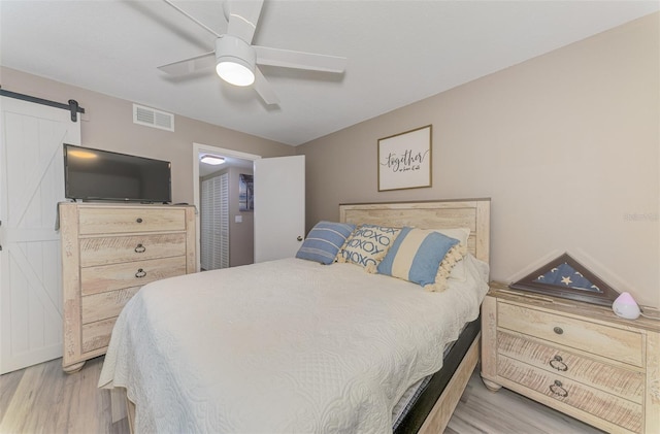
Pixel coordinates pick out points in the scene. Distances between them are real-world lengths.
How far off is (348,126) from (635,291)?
273cm

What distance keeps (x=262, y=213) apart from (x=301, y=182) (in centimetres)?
74

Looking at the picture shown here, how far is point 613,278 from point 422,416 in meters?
1.48

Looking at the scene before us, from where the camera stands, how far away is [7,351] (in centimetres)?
182

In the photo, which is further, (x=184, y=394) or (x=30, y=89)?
(x=30, y=89)

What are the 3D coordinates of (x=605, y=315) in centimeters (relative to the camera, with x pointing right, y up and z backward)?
(145, -52, -126)

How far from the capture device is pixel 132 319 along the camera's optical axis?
1.29 metres

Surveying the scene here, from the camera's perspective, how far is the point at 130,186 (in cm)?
218

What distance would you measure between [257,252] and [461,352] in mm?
2719

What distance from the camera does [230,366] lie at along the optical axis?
0.71 metres

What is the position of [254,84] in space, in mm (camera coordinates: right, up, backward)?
(-496, 871, -1562)

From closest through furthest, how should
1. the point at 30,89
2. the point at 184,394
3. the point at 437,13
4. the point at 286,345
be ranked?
the point at 184,394 → the point at 286,345 → the point at 437,13 → the point at 30,89

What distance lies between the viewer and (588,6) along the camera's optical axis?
130cm

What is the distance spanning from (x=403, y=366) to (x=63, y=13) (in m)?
2.49

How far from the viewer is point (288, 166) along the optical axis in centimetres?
329

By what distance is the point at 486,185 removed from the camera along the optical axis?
6.42 feet

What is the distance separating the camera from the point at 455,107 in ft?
6.90

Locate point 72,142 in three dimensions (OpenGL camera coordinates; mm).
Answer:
(-2224, 642, -2062)

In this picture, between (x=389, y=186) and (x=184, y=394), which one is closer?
(x=184, y=394)

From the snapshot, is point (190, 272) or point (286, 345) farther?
point (190, 272)

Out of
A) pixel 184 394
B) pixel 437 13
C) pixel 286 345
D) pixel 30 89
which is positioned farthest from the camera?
pixel 30 89

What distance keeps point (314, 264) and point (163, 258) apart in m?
1.37

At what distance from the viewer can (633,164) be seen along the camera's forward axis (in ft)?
4.59
